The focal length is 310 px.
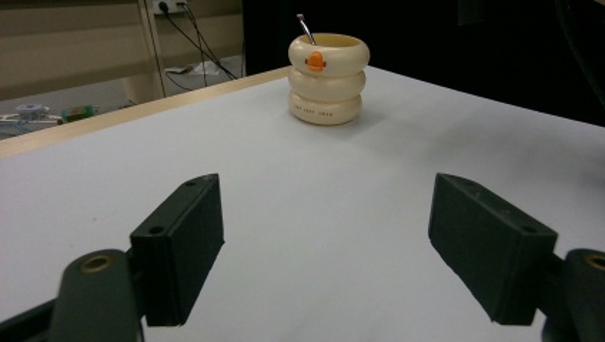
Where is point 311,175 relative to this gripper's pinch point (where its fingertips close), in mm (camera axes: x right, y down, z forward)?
(0, -2, 207)

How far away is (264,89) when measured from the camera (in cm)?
51.4

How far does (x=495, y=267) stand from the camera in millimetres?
76

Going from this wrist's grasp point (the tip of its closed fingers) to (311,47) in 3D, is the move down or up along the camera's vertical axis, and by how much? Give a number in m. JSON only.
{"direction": "up", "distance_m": 0.152}

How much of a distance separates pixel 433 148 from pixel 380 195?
0.126 m

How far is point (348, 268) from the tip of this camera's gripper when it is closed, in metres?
0.135

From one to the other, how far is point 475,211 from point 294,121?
350 mm

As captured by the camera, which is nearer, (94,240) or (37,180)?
(94,240)

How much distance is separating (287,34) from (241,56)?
556 mm

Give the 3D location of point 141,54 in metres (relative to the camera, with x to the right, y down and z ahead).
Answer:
(-0.834, -0.605, 1.598)

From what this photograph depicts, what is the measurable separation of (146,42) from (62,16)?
350mm

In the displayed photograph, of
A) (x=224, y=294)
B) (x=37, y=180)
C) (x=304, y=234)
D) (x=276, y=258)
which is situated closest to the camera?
(x=224, y=294)

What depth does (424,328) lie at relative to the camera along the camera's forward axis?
0.636ft

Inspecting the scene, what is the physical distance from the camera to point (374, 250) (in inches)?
9.64

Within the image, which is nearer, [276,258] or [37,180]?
[276,258]

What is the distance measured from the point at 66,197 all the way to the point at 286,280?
21.5 centimetres

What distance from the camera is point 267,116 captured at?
43.0 centimetres

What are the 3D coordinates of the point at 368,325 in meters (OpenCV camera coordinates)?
(0.042, 0.097, 0.194)

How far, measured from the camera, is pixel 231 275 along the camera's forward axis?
0.219m

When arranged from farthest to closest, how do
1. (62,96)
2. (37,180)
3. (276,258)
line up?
1. (62,96)
2. (37,180)
3. (276,258)

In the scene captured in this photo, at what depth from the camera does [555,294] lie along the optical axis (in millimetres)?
67

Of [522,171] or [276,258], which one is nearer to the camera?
[276,258]

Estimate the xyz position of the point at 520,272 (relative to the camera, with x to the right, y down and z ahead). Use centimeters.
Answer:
(5.0, 2.4, 7.1)

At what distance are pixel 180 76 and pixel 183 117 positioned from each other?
222.3cm

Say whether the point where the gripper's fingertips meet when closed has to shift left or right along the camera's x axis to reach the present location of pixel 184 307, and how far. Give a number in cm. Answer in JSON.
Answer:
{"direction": "left", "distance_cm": 3.7}

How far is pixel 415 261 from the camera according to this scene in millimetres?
237

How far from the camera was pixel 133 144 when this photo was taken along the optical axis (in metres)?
0.353
